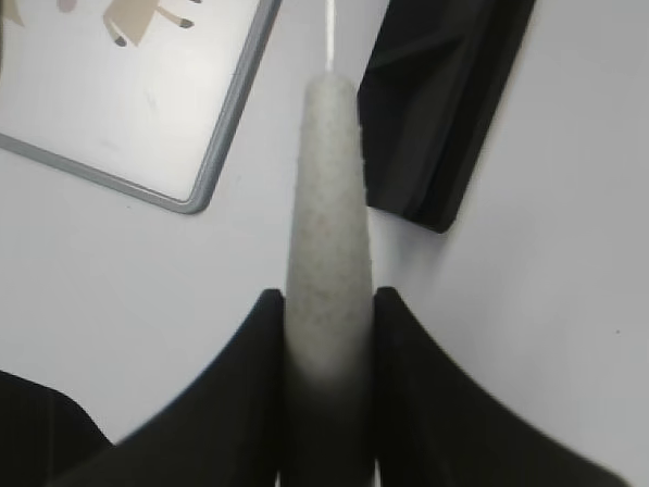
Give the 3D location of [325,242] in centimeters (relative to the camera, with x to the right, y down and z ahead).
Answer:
(0.0, 0.0, 10.0)

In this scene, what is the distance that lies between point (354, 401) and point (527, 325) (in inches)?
10.80

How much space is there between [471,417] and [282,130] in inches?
10.54

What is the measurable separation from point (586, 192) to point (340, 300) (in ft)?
0.930

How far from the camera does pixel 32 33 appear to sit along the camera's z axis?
30.4 centimetres

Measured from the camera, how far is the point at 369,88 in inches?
12.30

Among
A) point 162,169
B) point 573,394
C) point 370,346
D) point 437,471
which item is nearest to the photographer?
point 437,471

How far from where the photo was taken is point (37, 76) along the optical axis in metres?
0.307

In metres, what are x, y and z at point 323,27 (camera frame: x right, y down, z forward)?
(-0.001, -0.128, 0.313)

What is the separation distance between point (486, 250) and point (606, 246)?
75mm

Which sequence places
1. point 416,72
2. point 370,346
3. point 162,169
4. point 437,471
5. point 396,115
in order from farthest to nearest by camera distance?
point 162,169 > point 396,115 > point 416,72 > point 370,346 > point 437,471

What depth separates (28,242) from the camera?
1.063 feet

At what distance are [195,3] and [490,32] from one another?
18.2 centimetres

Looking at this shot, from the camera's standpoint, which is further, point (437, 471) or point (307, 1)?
point (307, 1)

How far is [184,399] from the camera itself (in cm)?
7.9

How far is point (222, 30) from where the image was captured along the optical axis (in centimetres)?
30.5

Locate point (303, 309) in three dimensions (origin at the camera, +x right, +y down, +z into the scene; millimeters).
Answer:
(-4, 12, 97)

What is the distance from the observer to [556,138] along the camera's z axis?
32.3cm

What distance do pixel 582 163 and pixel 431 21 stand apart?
0.471 ft

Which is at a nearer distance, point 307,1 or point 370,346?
point 370,346

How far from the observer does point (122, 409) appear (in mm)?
338

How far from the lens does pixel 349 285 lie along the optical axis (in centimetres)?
9.8
